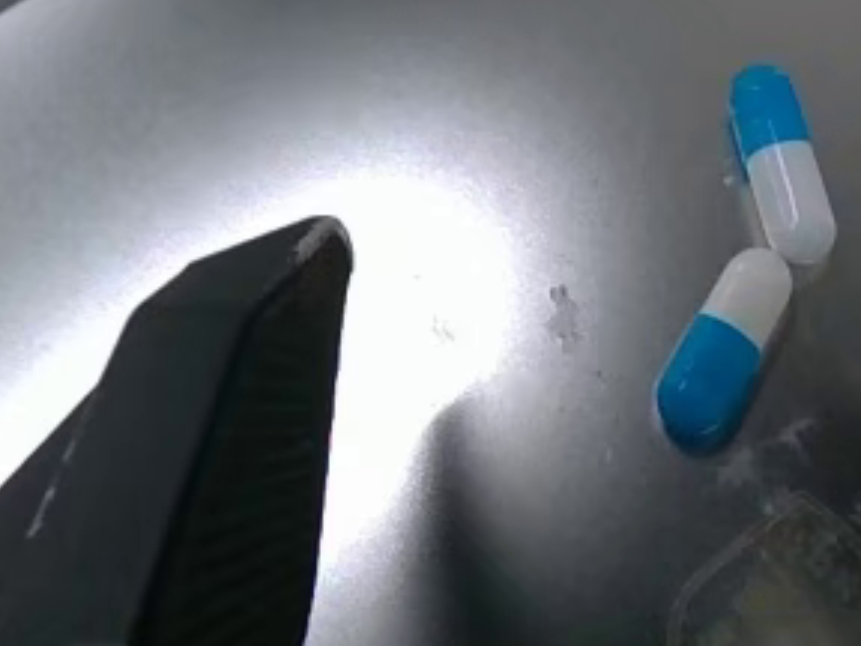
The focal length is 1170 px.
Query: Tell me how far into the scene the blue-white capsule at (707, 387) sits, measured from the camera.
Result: approx. 11.7cm
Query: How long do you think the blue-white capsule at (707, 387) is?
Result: approx. 2.3cm
